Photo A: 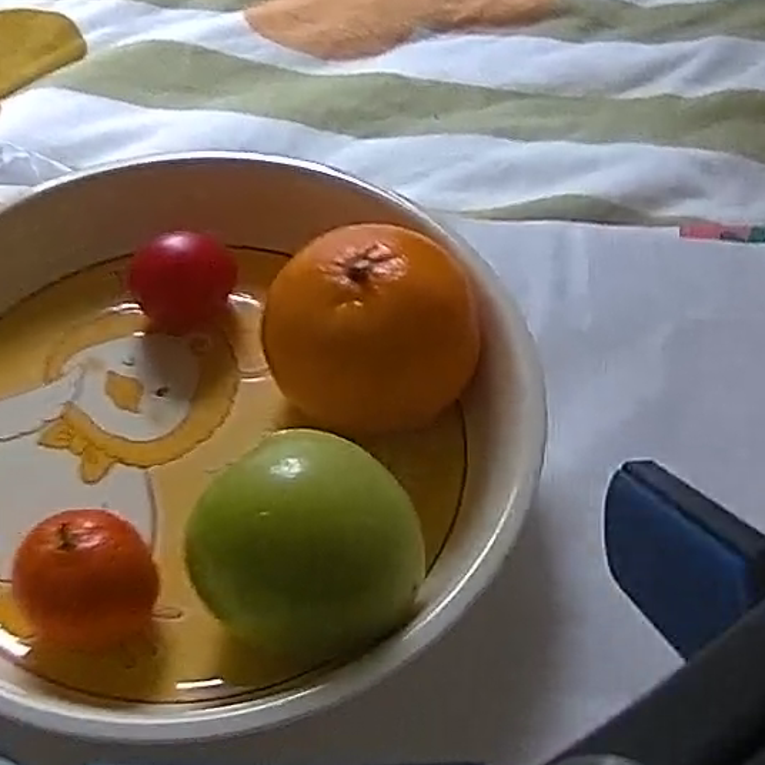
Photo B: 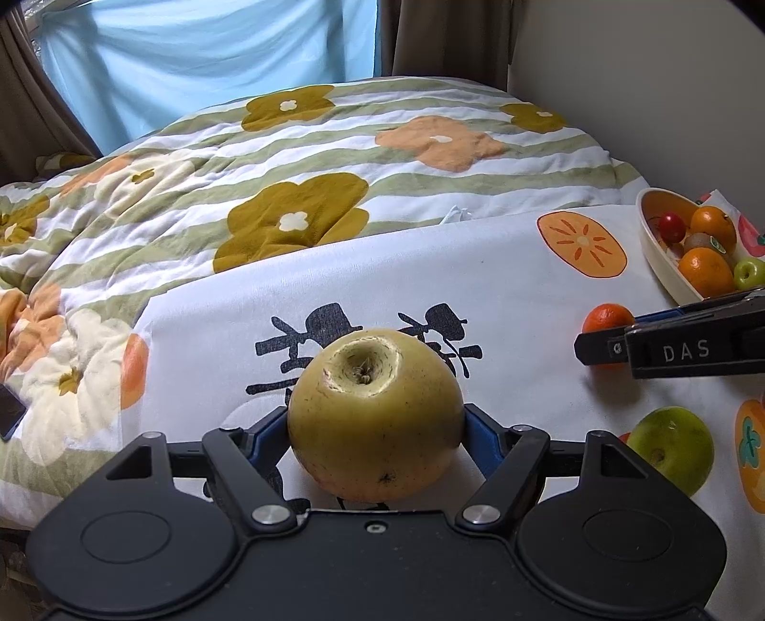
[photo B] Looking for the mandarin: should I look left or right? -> Right
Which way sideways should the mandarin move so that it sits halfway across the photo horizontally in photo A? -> Right
